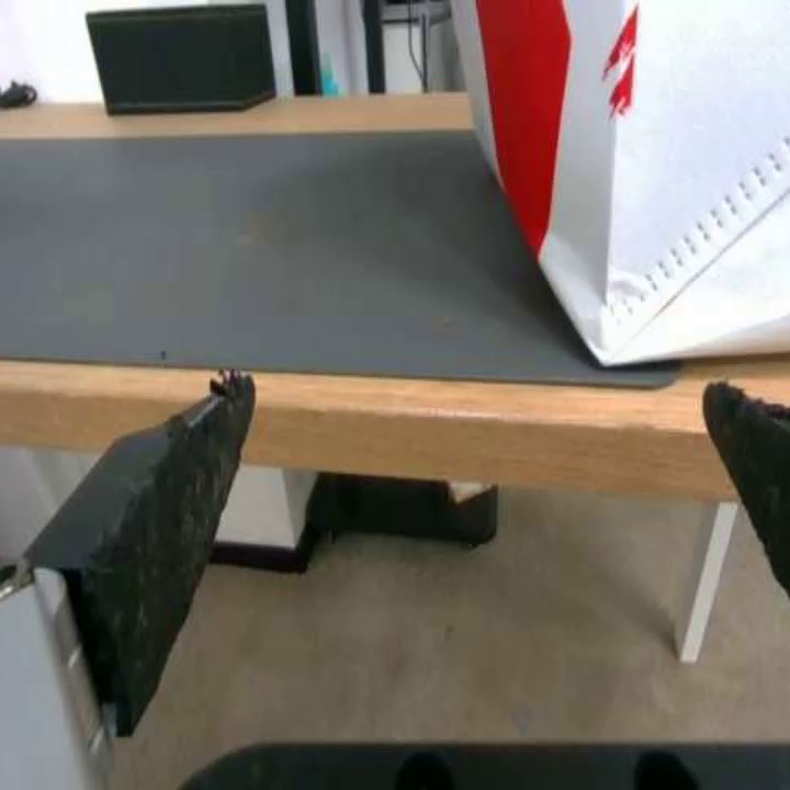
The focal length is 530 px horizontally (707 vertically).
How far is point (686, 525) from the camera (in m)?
1.296
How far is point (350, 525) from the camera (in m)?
1.290
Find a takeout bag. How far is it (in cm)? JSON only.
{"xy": [728, 173], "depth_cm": 19.6}
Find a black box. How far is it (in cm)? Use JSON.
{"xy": [198, 58], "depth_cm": 69.9}
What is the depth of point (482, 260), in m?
0.290
